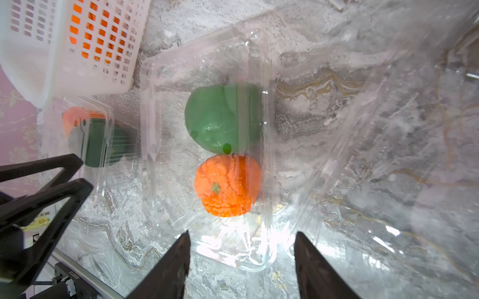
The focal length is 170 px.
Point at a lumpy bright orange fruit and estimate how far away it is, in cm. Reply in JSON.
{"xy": [228, 176], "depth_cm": 14.5}
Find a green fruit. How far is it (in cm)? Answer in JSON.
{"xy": [223, 110], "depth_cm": 13.9}
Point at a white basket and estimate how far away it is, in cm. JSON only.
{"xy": [70, 42], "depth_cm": 18.1}
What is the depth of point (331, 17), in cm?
15.1
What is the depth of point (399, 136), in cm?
13.1
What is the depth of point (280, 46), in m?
0.172
